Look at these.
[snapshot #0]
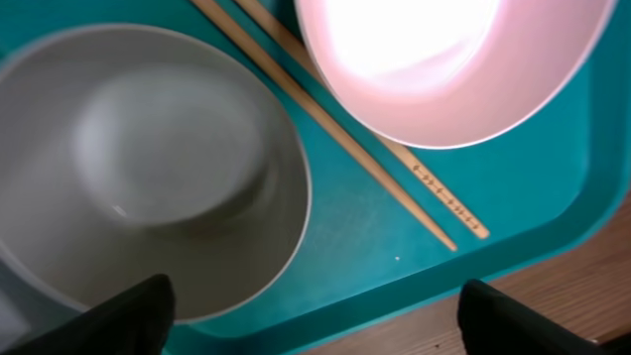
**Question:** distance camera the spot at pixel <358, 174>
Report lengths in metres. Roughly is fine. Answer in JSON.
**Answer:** {"value_m": 0.18}

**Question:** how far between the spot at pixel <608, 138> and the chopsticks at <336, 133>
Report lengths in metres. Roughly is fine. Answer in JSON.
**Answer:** {"value_m": 0.16}

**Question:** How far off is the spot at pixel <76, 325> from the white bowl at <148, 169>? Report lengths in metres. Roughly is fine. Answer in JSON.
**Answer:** {"value_m": 0.11}

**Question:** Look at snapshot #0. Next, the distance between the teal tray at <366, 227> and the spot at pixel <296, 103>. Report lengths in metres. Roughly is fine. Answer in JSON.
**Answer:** {"value_m": 0.08}

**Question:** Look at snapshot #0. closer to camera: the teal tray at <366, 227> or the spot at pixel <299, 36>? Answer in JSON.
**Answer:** {"value": "spot at pixel <299, 36>"}

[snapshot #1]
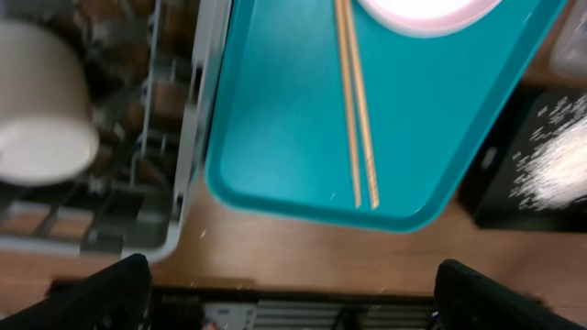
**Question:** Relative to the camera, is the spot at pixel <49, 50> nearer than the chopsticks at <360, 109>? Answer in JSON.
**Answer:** {"value": true}

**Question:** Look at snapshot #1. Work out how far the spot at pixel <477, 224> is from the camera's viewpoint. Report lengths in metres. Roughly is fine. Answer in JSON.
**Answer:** {"value_m": 0.38}

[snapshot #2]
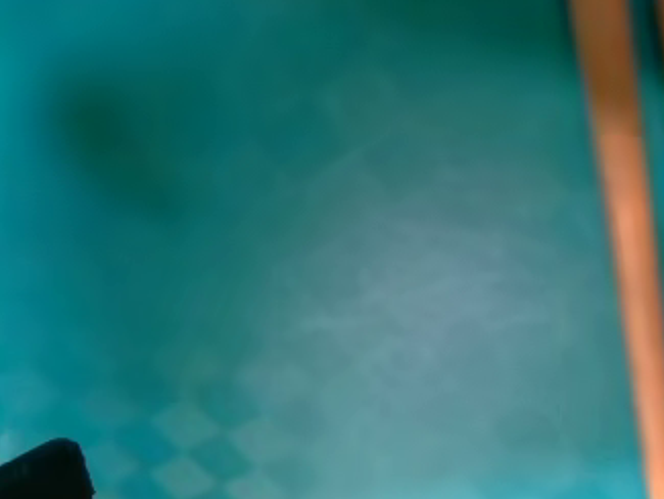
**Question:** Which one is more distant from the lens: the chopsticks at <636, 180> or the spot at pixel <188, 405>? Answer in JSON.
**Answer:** {"value": "spot at pixel <188, 405>"}

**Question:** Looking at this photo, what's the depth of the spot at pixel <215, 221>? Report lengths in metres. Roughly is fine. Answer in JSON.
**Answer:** {"value_m": 0.12}

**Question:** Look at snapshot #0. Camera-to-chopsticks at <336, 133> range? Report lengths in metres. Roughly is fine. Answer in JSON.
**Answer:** {"value_m": 0.17}

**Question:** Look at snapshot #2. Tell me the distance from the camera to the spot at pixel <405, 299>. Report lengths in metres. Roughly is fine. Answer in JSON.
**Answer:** {"value_m": 0.12}

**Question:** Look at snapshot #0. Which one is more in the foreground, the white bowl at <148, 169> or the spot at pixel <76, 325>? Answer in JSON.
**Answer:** {"value": "spot at pixel <76, 325>"}

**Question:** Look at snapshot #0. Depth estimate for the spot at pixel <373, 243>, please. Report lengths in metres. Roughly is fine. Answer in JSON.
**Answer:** {"value_m": 0.20}

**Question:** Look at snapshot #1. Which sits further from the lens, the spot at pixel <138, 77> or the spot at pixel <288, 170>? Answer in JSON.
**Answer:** {"value": "spot at pixel <288, 170>"}

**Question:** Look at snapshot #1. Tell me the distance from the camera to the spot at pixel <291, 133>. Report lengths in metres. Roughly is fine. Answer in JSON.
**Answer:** {"value_m": 0.32}

